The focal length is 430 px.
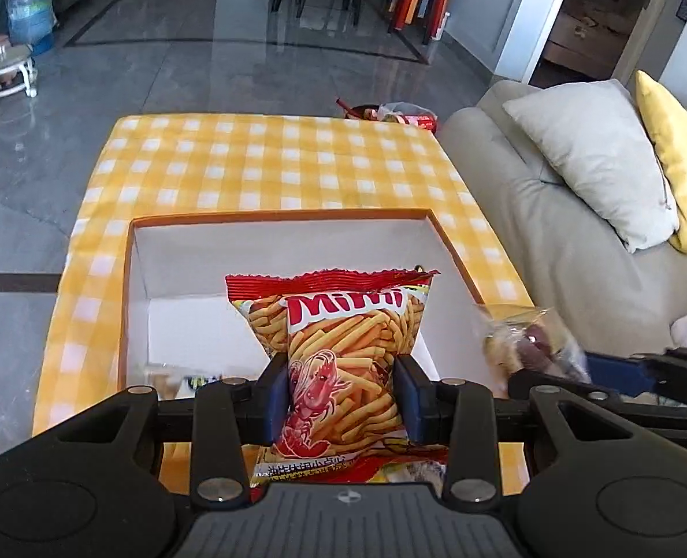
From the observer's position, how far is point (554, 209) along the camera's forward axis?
729 mm

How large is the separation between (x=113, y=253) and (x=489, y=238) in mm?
501

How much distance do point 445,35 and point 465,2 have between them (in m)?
0.310

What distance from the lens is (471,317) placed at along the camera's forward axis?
0.375 m

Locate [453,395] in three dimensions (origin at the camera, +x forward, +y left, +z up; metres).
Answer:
(0.105, -0.028, -0.030)

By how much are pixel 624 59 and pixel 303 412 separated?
314.7cm

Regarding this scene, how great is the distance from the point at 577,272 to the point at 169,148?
2.236ft

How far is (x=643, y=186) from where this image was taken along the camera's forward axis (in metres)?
0.666

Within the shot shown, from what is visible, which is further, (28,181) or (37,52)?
(37,52)

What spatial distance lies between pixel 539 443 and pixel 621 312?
63.7 centimetres

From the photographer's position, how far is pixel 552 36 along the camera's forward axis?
2617 millimetres

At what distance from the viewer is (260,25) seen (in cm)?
222.1

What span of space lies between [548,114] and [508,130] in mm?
143

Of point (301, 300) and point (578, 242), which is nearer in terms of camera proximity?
point (301, 300)

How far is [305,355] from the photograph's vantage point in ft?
0.436

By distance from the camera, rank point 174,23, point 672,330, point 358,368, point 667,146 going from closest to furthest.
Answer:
point 358,368, point 672,330, point 667,146, point 174,23

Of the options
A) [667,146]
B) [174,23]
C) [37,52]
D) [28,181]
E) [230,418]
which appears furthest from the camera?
[174,23]

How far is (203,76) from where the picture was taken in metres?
1.643

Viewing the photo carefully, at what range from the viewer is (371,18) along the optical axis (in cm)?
270.5

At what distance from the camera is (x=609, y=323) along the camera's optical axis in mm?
579

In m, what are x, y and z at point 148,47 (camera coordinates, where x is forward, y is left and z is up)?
(1.783, 0.987, 1.155)

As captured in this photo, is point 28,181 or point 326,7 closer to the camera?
point 28,181

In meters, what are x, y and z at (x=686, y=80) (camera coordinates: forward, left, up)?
(1.044, -1.224, 0.694)
